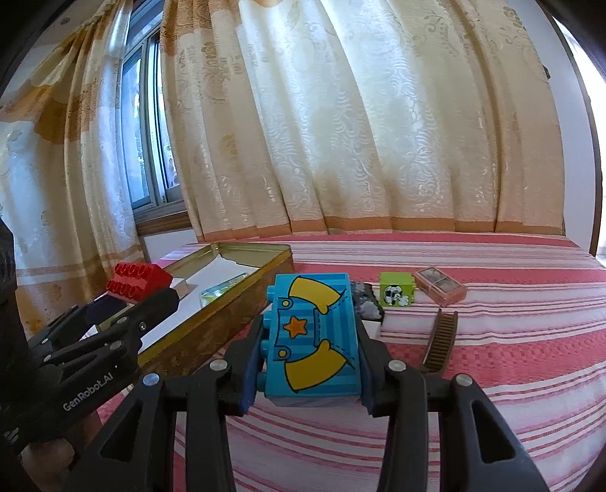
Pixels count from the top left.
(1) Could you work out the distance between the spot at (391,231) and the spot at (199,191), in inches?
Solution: 21.1
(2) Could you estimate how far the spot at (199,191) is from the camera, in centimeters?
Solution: 61.0
